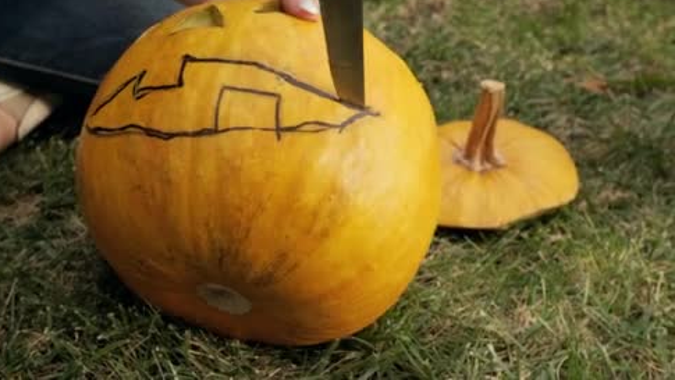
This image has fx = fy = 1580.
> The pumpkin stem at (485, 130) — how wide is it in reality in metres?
0.02 metres
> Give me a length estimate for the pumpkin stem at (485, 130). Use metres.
0.08 metres
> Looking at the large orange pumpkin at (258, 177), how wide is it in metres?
0.27 metres
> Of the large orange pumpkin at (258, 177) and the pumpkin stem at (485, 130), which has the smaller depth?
the large orange pumpkin
